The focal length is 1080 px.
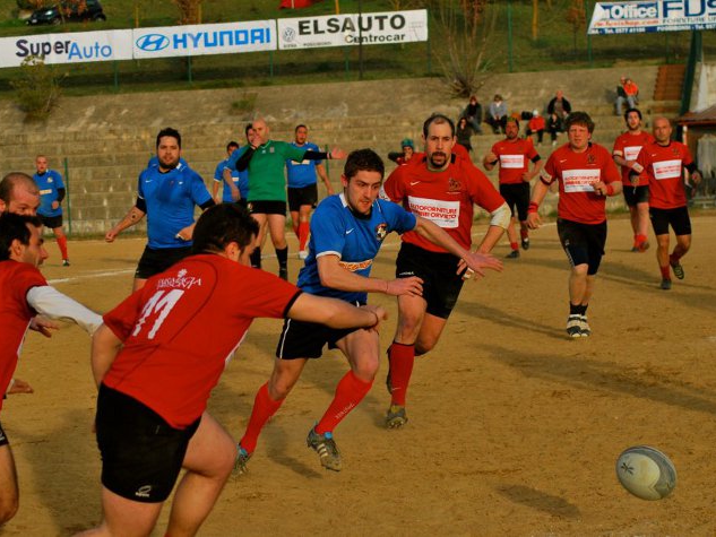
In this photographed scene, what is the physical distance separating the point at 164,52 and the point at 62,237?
22.5 m

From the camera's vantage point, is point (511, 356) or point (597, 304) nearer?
point (511, 356)

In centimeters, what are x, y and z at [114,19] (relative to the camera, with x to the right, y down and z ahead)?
(-1237, -1266, 5511)

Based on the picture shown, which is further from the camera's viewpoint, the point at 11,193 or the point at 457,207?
the point at 457,207

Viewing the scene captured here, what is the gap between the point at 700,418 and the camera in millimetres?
8194

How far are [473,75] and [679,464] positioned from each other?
34.5 metres

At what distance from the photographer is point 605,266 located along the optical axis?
17.1m

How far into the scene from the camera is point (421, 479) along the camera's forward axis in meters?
7.02

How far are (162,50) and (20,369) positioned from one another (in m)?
33.0

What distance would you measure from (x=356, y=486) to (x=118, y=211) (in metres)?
28.0

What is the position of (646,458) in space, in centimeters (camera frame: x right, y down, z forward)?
(153, 101, 573)

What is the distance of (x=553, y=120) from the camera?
111ft

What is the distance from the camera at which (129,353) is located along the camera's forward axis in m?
4.59

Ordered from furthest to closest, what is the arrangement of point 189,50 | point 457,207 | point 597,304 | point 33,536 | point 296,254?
point 189,50, point 296,254, point 597,304, point 457,207, point 33,536

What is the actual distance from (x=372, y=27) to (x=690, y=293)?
29395 millimetres

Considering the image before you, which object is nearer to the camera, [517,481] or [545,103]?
[517,481]

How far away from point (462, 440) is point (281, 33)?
118ft

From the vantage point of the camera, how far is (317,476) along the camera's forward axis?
23.8 feet

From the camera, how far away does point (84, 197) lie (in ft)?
112

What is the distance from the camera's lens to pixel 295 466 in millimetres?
7490

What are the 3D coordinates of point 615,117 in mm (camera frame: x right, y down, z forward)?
(8419, -4948, 35313)

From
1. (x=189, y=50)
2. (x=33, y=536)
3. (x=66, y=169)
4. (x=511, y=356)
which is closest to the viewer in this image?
(x=33, y=536)

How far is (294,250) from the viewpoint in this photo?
73.0 feet
